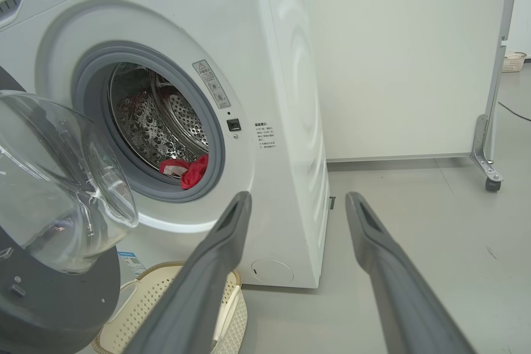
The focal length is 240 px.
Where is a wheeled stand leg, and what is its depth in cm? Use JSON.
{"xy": [495, 178], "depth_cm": 83.1}
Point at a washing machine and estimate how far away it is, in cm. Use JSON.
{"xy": [184, 73], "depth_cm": 39.5}
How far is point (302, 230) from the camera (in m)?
0.516
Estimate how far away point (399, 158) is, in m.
1.036
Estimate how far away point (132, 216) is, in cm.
38.0
